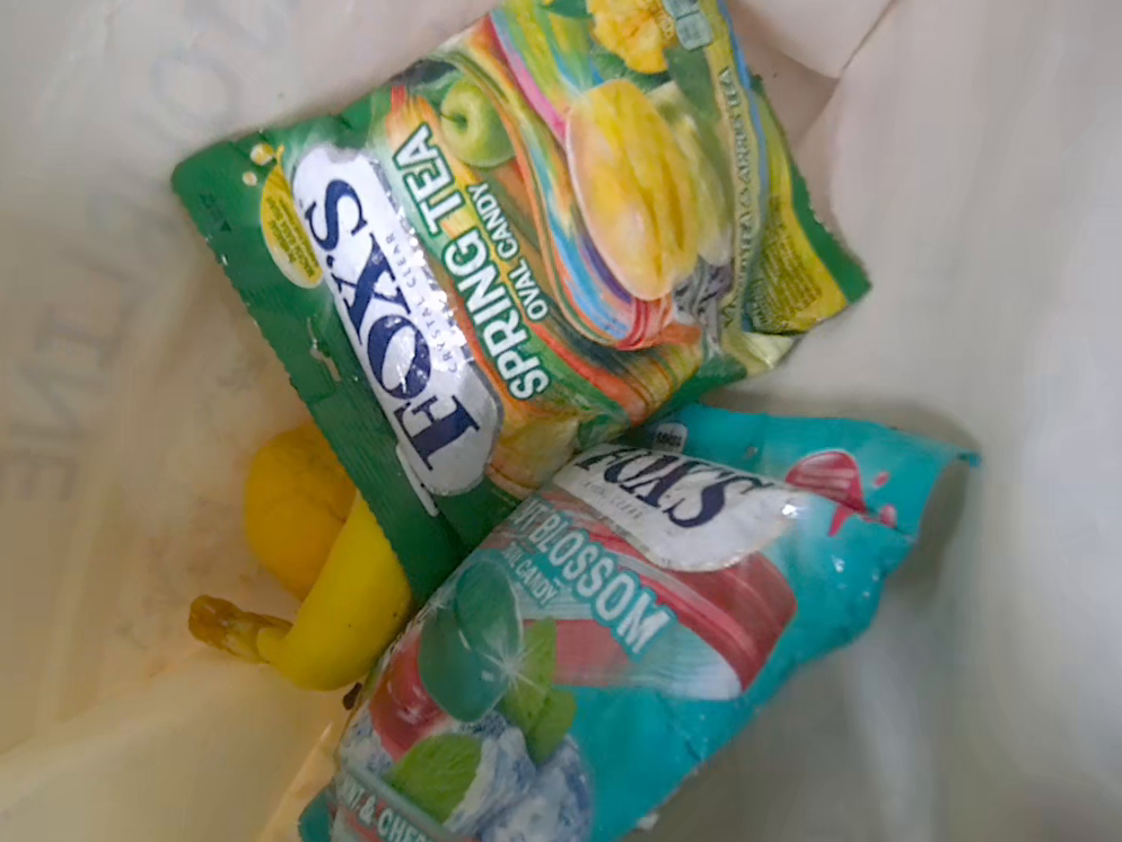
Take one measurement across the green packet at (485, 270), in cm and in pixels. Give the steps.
Actual span ≈ 14.1 cm
Edges: (294, 384), (766, 105)
Span in the image = √((766 − 294)² + (384 − 105)²) = 548 px
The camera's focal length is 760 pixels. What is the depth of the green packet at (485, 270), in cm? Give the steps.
Distance from the camera = focal length × actual span / span in the image = 760 × 14.1 / 548 = 19.6 cm
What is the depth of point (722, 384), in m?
0.21
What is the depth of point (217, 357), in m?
0.23
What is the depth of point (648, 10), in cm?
19.0
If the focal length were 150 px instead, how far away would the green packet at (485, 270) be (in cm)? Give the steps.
Distance from the camera = focal length × actual span / span in the image = 150 × 14.1 / 548 = 3.9 cm
